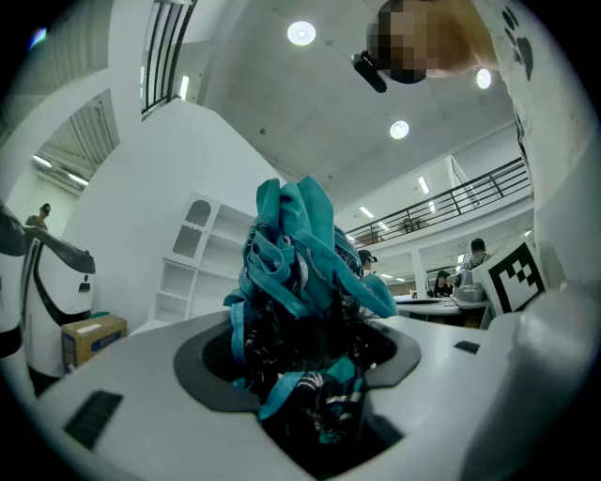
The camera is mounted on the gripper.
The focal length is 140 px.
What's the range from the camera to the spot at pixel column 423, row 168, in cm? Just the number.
393.4

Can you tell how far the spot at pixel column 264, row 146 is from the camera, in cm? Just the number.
421.1

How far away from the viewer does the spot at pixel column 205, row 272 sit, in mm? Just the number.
1257

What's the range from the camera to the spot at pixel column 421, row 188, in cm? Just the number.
460.9

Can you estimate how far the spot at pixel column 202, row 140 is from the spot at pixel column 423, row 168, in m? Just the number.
6.443

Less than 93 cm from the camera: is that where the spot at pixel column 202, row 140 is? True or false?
False

